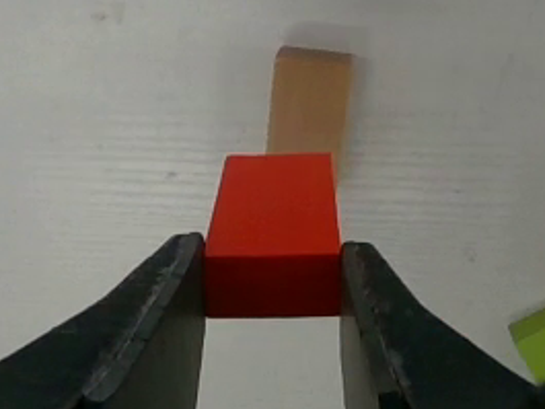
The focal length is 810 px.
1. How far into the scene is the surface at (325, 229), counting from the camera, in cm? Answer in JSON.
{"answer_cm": 14.9}
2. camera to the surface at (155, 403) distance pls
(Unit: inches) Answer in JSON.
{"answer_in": 3.9}
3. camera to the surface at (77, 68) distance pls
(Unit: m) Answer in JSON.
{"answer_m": 0.281}
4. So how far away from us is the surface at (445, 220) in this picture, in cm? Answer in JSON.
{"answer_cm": 28.8}
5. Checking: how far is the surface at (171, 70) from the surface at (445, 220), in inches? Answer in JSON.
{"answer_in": 4.3}
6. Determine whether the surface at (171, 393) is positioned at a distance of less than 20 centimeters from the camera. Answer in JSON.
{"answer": true}
